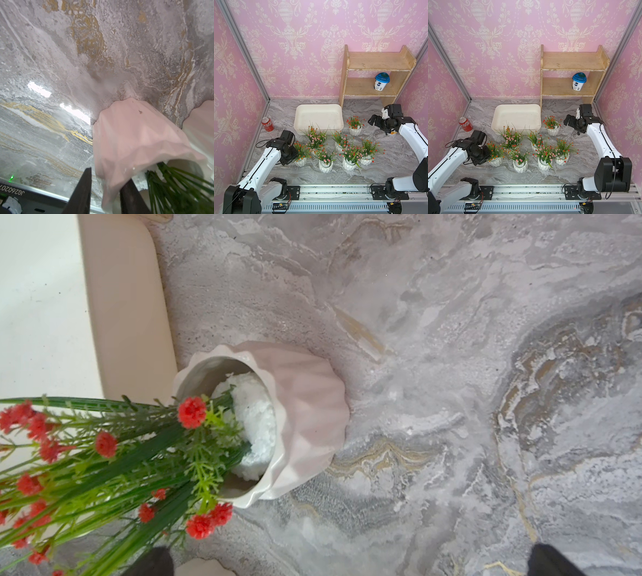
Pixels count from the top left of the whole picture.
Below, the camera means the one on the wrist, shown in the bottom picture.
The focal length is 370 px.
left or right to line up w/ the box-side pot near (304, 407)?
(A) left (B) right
A
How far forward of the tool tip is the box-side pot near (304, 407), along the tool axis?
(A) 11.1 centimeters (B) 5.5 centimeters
A
